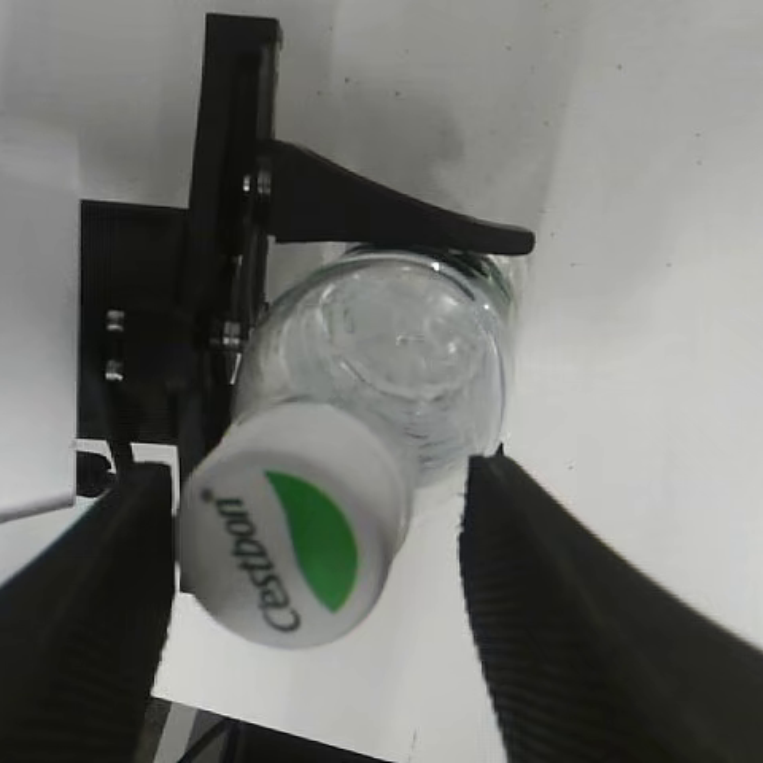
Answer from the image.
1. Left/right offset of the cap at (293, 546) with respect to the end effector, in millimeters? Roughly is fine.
About 4 mm left.
